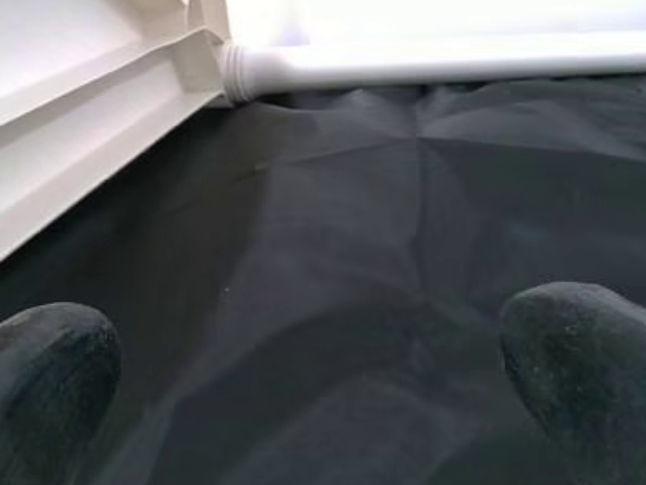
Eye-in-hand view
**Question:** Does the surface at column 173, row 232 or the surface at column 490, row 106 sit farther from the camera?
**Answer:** The surface at column 490, row 106 is further.

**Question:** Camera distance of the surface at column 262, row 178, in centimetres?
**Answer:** Roughly 36.5 centimeters.

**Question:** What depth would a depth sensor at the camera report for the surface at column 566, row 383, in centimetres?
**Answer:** Maybe 8.8 centimeters.

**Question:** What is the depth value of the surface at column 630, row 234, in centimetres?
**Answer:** I'd estimate 29.3 centimeters.

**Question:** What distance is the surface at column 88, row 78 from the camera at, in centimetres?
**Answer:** Somewhere near 38.2 centimeters.

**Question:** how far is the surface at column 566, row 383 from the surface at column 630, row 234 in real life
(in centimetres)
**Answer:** They're about 22.7 centimeters apart.

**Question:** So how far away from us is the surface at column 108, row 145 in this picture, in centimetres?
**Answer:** Roughly 41.3 centimeters.

